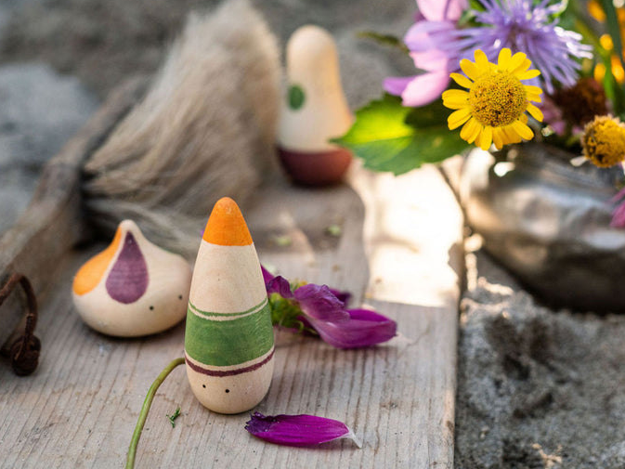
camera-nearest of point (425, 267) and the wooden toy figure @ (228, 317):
the wooden toy figure @ (228, 317)
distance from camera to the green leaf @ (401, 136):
42 cm
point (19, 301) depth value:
39 cm
